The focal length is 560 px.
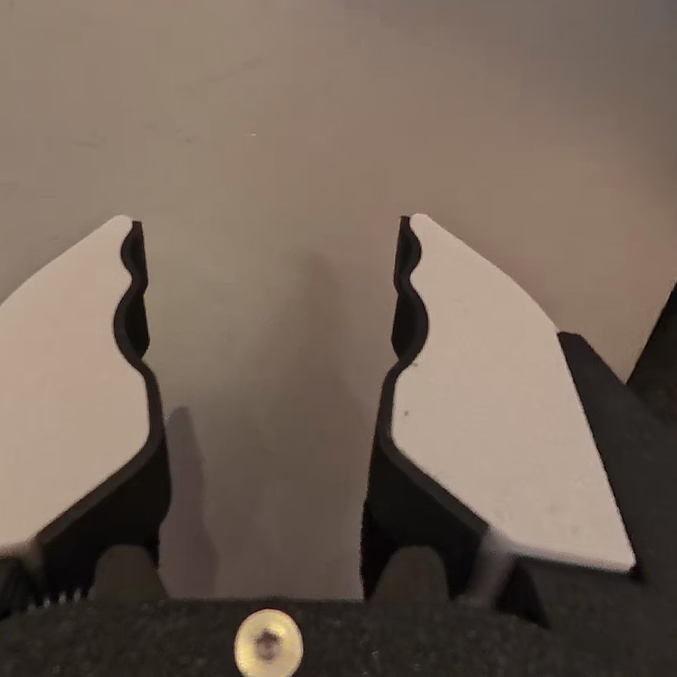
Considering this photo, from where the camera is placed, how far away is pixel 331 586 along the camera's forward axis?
18.4 centimetres

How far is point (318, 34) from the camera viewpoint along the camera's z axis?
25.4 centimetres

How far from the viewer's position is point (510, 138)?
0.253 meters

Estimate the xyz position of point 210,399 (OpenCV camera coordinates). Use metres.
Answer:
(-0.046, 0.019, 0.194)

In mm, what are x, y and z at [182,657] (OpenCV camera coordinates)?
(-14, 27, 52)

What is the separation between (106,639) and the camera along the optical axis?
0.170 feet

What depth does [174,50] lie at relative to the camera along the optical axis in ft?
0.781

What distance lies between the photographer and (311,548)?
0.186m

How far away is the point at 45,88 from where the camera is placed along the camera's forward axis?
0.220 meters

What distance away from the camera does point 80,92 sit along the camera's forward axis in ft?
0.730
